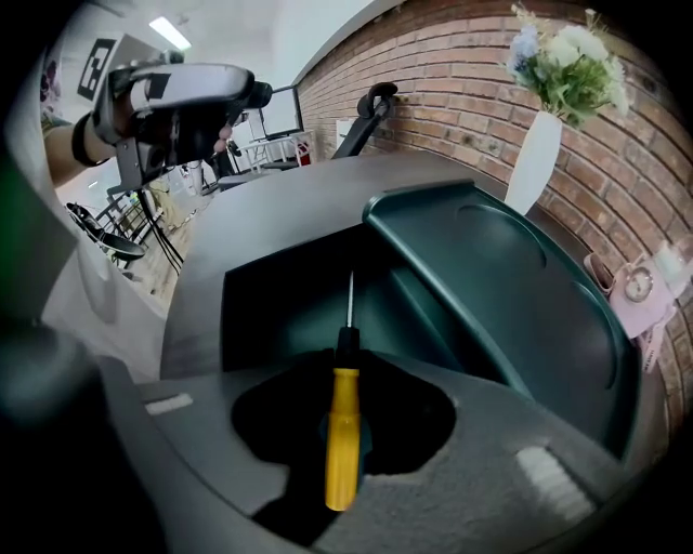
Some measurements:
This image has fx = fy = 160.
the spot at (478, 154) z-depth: 37.4 centimeters
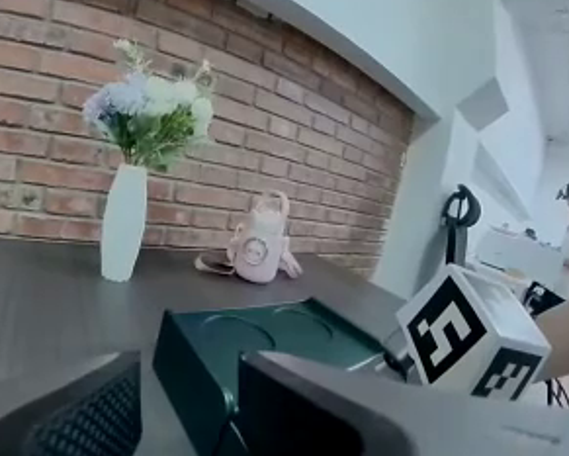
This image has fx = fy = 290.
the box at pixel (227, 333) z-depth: 30.9 centimeters
